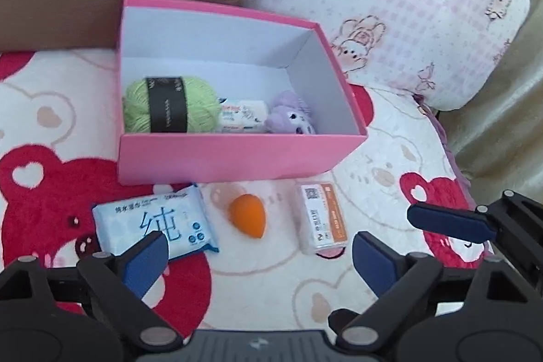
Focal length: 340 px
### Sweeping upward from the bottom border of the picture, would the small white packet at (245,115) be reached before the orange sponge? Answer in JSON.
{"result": "no"}

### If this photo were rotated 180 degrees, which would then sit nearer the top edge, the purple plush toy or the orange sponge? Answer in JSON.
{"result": "the orange sponge"}

